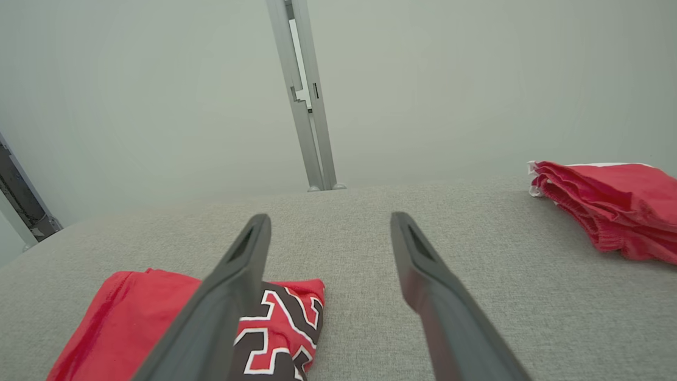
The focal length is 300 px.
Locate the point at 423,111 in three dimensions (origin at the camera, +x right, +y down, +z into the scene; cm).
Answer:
(19.2, -18.0, 70.1)

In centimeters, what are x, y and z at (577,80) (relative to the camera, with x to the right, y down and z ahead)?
(49.0, -22.6, 63.6)

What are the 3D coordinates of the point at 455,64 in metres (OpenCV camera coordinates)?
(0.243, -0.266, 0.649)

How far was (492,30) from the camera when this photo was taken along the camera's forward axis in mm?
613

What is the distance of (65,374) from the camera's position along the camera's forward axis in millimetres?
196

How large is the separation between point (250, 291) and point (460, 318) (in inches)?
2.15

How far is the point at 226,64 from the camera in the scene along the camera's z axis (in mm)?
696

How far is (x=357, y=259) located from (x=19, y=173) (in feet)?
4.135

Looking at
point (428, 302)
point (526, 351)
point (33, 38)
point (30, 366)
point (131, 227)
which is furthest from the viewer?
point (33, 38)

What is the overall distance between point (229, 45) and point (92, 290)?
0.574 metres

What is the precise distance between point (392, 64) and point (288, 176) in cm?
38.0

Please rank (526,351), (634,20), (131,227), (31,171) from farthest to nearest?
1. (31,171)
2. (634,20)
3. (131,227)
4. (526,351)

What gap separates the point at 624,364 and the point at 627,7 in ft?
2.262

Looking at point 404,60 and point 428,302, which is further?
point 404,60

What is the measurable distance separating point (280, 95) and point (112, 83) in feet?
1.510

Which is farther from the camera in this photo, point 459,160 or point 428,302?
point 459,160

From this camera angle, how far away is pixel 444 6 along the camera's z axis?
60.2 cm

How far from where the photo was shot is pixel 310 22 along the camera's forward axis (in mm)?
642

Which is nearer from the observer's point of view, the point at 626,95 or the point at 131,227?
the point at 131,227

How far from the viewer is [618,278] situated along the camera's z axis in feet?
0.815

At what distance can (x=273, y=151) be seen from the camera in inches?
31.01

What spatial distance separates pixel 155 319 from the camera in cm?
21.9

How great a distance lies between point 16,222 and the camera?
2.461ft
